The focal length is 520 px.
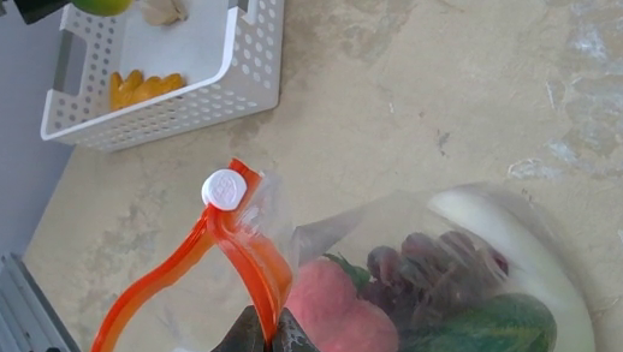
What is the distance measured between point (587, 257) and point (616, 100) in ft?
0.321

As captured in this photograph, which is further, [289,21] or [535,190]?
[289,21]

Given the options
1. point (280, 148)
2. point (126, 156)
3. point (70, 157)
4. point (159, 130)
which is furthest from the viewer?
point (70, 157)

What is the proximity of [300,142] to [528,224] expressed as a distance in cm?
20.2

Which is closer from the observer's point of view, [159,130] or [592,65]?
[592,65]

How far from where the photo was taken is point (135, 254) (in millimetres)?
555

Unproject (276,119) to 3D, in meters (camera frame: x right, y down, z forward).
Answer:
(-0.034, -0.052, 0.487)

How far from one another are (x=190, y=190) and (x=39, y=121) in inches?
11.45

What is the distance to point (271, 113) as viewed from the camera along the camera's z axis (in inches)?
19.34

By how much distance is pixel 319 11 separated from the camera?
0.491m

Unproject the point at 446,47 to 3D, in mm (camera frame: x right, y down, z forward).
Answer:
(101, -97, 405)

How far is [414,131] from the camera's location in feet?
1.319

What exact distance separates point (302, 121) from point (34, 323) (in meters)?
0.440

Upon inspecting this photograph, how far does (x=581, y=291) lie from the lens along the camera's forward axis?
312 millimetres

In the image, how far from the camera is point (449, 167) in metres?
0.379

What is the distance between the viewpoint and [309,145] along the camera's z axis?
1.496ft

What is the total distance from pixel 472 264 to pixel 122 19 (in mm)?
566

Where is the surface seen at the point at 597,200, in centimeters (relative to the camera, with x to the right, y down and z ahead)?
(16.9, 1.5, 32.0)

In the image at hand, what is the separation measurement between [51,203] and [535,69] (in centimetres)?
61.0

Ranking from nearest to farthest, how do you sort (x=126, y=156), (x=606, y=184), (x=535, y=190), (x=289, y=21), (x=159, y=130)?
1. (x=606, y=184)
2. (x=535, y=190)
3. (x=289, y=21)
4. (x=159, y=130)
5. (x=126, y=156)

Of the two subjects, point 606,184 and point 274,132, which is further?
point 274,132

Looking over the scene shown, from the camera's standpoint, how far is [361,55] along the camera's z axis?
449 mm

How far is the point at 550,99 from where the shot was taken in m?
0.352
